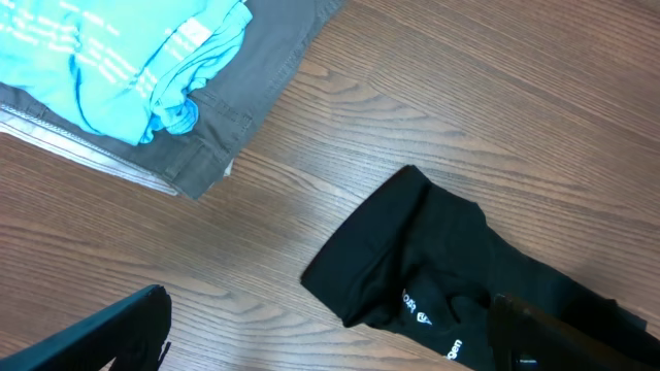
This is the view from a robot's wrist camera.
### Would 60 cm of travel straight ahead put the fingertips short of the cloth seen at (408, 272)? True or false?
False.

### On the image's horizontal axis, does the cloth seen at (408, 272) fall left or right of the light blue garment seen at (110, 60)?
right

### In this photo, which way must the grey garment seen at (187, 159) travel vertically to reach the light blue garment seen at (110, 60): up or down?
up

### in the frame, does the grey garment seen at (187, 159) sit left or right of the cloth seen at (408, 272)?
left

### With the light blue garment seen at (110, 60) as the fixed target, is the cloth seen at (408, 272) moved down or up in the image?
up

